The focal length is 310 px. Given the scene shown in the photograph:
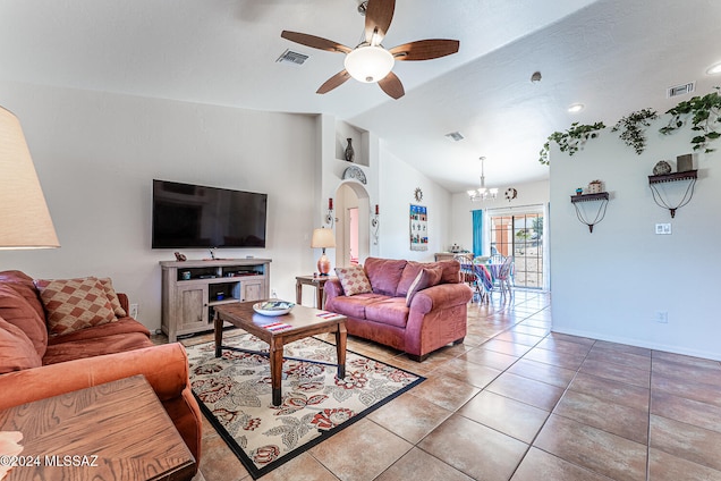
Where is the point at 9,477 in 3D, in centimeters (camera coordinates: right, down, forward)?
(-66, 45, 58)

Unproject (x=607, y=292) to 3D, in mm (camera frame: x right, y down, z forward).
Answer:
(2830, 593, 3551)

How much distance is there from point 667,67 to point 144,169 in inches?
228

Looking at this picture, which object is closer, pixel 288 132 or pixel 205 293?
pixel 205 293

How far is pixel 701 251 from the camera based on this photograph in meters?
3.05

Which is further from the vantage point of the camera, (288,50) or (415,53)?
(288,50)

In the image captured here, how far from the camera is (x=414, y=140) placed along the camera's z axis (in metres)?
5.83

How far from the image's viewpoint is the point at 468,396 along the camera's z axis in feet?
7.43

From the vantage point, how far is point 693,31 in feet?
8.98

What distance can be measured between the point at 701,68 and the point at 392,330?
4.09m

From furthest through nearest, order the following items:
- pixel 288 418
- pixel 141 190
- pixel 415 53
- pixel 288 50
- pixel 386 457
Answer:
1. pixel 141 190
2. pixel 288 50
3. pixel 415 53
4. pixel 288 418
5. pixel 386 457

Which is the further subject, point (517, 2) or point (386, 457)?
point (517, 2)

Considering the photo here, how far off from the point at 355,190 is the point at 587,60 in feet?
12.2

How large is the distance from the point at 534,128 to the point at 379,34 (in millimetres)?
3642

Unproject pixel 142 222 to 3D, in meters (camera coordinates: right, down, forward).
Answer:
(-2.57, -0.21, 3.65)

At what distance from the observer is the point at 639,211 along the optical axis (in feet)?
11.0

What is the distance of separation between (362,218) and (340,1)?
3701 millimetres

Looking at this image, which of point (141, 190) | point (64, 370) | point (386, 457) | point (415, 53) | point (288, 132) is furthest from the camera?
point (288, 132)

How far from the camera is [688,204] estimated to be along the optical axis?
3.10m

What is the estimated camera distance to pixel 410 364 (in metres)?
2.85

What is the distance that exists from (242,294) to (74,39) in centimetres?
286

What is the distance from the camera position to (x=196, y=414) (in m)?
1.40

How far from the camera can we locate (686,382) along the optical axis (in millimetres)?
2478
